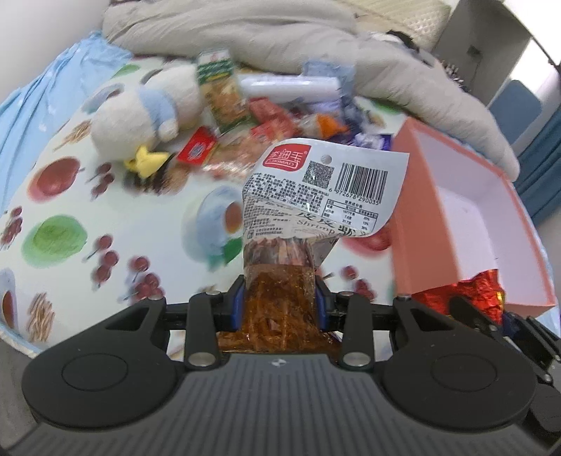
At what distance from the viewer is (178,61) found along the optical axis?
1.851 ft

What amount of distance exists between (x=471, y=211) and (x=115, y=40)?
3.679 feet

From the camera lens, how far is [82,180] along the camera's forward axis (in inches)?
12.28

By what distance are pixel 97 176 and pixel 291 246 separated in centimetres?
34.9

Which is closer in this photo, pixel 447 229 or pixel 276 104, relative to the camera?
pixel 447 229

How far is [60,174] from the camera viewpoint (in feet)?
0.997

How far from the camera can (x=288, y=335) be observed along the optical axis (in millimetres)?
118

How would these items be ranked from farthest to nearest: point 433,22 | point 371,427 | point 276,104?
1. point 433,22
2. point 276,104
3. point 371,427

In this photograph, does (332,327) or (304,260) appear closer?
(332,327)

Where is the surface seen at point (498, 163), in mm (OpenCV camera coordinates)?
(781, -203, 678)

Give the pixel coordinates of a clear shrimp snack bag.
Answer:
(315, 189)

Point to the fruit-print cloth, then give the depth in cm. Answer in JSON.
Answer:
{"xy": [140, 210], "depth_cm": 31.4}

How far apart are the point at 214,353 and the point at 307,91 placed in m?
0.527

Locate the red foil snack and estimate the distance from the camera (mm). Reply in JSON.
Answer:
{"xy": [484, 291], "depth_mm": 157}

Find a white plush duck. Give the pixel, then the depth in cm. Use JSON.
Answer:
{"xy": [140, 119], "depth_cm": 28.7}

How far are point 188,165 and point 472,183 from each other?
597mm

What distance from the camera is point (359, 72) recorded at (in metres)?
0.608

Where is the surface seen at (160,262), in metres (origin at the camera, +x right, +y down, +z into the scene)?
(-0.140, 0.049, 0.281)

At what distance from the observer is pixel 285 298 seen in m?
0.125

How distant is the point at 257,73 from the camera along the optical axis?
1.952 ft

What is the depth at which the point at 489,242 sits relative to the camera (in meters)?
0.449
